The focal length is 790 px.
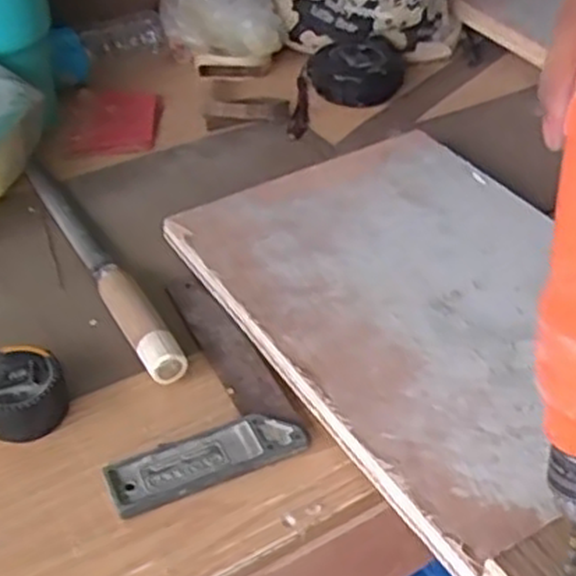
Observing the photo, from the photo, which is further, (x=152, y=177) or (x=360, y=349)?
(x=152, y=177)

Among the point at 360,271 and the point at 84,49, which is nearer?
the point at 360,271

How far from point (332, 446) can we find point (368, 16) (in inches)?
19.86

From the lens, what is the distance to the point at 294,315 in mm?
544

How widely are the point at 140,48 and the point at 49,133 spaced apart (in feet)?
0.551

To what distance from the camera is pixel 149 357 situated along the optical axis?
0.516 m

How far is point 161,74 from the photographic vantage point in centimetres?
86.8

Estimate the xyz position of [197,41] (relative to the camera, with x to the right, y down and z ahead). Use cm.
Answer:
(-9.1, -24.5, 81.3)

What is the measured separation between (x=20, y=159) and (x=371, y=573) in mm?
459

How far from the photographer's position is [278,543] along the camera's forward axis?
445mm

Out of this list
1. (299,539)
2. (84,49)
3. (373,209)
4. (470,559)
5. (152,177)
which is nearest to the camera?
(470,559)

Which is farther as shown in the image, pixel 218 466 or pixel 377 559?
pixel 377 559

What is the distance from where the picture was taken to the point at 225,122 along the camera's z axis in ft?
2.521

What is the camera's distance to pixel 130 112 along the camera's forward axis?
31.71 inches

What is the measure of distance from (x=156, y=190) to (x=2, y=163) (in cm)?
13.1

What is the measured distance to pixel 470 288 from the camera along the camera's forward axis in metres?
0.563

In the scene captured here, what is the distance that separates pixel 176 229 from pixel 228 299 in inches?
3.52

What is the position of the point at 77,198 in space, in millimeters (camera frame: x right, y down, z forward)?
(-182, -76, 687)

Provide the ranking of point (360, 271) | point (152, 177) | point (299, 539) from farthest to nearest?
point (152, 177)
point (360, 271)
point (299, 539)

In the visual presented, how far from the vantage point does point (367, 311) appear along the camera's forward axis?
1.800 ft

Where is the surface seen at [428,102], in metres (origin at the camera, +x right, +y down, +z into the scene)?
(0.141, -0.185, 0.820)

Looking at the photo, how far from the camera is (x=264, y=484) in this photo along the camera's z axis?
1.551ft

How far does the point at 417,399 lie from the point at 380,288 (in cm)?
10.6
